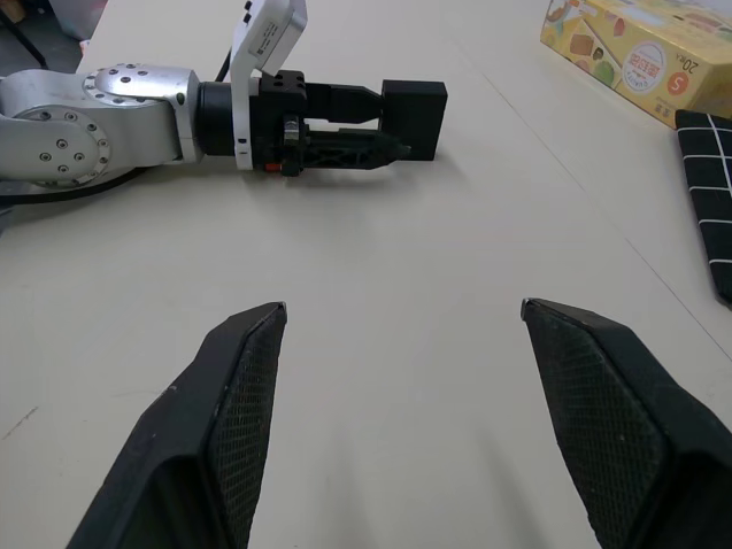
**Question:** distance from camera to the small black box located at <413, 113>?
(A) 6.7 inches
(B) 12.2 inches
(C) 22.1 inches
**Answer:** B

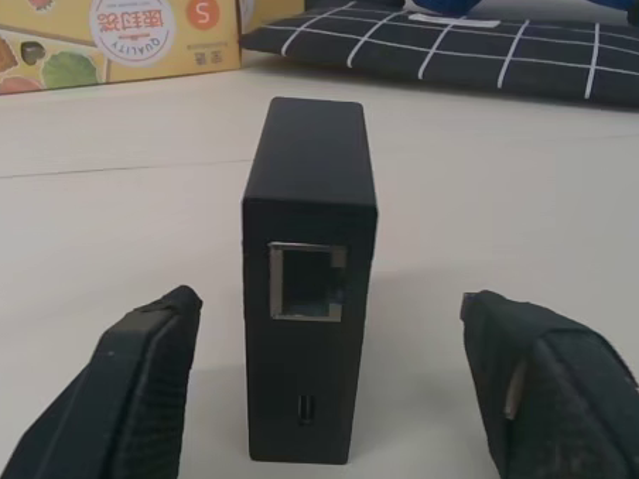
**Question:** distance from camera to the small black box located at <307, 280>?
(A) 34.9 inches
(B) 3.5 inches
(C) 7.5 inches
(D) 16.2 inches
**Answer:** B

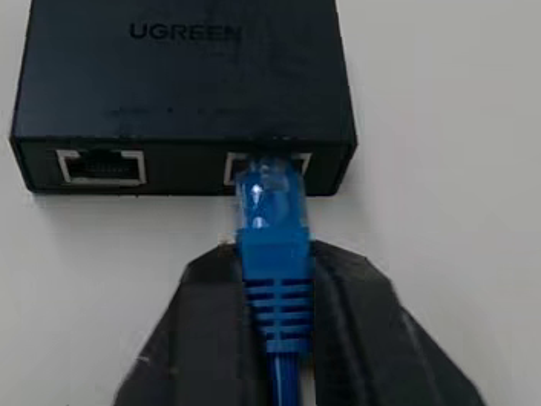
**Question:** distance from camera to the small black box located at <183, 54>?
(A) 2.5 inches
(B) 11.8 inches
(C) 4.2 inches
(D) 7.0 inches
**Answer:** C

